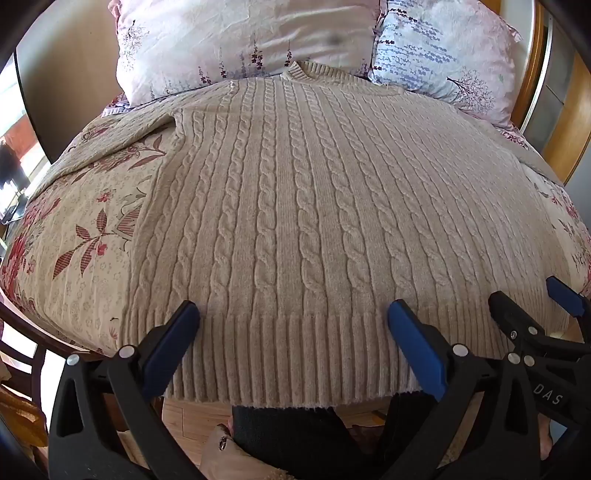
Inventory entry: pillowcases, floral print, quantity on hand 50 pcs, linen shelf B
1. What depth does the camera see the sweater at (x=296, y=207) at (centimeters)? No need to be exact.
15
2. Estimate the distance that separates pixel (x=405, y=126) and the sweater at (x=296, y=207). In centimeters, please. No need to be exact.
20
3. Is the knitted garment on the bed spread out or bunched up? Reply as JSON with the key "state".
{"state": "spread out"}
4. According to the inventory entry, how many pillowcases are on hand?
50 pcs
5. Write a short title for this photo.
Cable-Knit Sweater on a Floral Bed
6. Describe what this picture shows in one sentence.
A beige cable-knit sweater lies flat on a bed with floral bedding and two patterned pillows, with black gripper arms with blue pads in the foreground.
